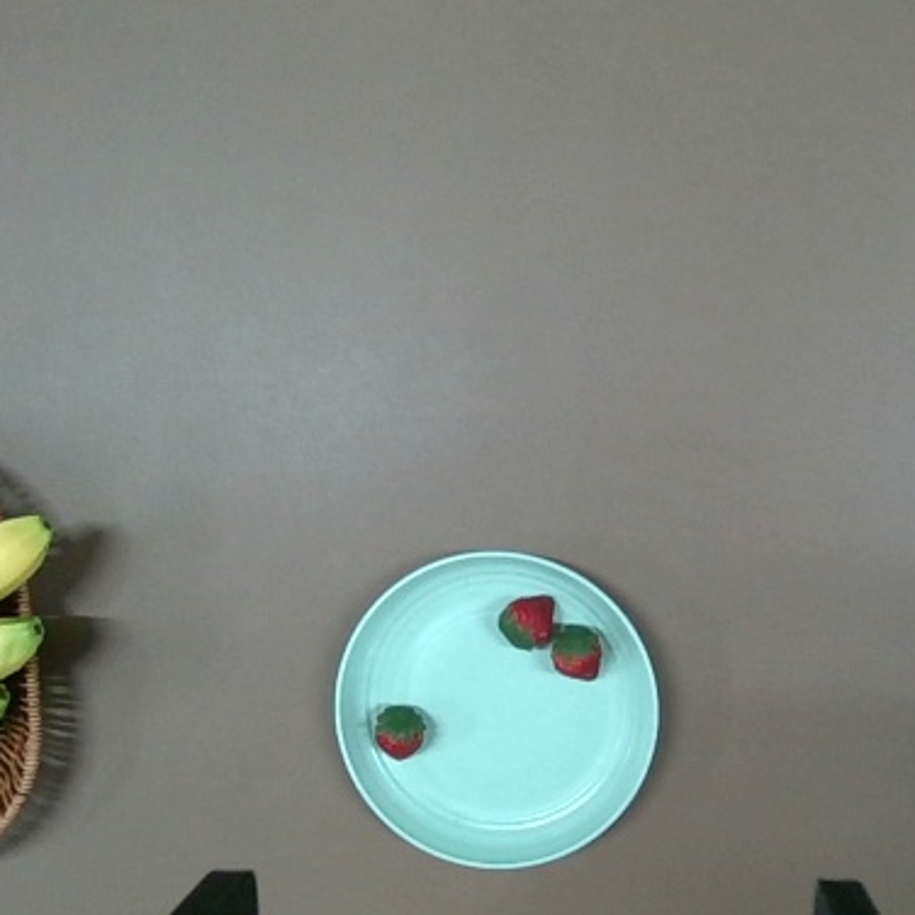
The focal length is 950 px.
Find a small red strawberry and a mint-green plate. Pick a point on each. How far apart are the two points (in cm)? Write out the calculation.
Small red strawberry: at (526, 621), depth ≈ 57.1 cm
Mint-green plate: at (531, 760), depth ≈ 60.1 cm
Offset across the image ≈ 9.0 cm
Depth offset = 60.1 - 57.1 = 3.0 cm
Straight-line distance = √(offset across the image² + depth offset²) = √(9.0² + 3.0²) = 9.5 cm
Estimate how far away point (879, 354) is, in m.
0.58
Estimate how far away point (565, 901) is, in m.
0.61
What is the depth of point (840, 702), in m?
0.60
